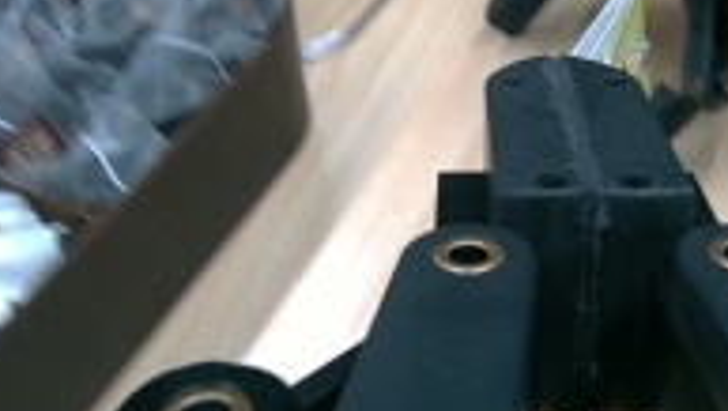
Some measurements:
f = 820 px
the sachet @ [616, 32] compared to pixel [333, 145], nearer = The sachet @ [616, 32].
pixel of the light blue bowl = Can't see any light blue bowl.
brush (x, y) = No brush in this image.
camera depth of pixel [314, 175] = 13 inches.
